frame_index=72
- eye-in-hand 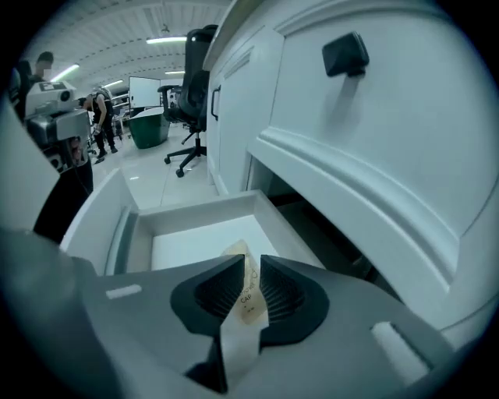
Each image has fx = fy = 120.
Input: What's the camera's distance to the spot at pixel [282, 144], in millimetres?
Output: 114 mm.
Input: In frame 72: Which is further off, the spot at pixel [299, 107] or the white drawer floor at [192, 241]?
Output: The white drawer floor at [192, 241].
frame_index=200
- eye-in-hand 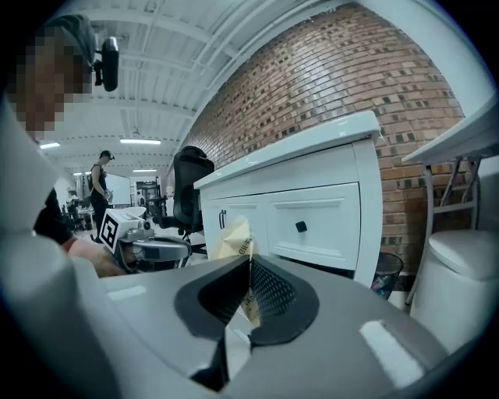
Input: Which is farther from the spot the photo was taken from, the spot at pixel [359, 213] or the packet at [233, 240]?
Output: The spot at pixel [359, 213].
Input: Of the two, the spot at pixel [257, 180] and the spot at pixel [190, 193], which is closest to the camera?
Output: The spot at pixel [257, 180].
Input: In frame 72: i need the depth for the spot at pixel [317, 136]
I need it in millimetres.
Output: 78 mm.
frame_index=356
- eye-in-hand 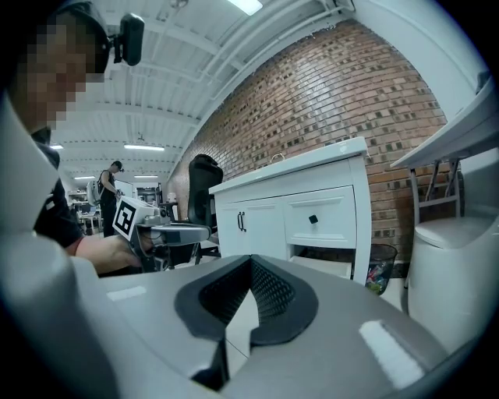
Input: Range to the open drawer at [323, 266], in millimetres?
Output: 416 mm.
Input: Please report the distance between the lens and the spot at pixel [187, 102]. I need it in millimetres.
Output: 1919 mm.
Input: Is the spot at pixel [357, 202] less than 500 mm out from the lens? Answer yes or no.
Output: Yes.
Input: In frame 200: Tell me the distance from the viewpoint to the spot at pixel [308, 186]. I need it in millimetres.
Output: 300 mm.
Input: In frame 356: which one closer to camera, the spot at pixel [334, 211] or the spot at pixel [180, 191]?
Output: The spot at pixel [334, 211].
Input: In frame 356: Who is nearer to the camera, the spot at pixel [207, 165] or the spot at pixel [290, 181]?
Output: The spot at pixel [290, 181].
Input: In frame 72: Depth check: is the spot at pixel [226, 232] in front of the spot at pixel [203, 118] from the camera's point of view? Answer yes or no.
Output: Yes.
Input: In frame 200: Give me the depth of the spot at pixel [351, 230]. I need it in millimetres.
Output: 218 mm.
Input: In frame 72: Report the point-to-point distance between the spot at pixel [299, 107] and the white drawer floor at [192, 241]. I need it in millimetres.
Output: 240 mm.
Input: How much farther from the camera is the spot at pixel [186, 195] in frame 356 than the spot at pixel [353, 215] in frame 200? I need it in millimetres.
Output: 3102 mm.
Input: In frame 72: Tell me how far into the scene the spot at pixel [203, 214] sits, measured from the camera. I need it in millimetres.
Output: 202 mm.
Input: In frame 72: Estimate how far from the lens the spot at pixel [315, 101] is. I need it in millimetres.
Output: 70 mm.
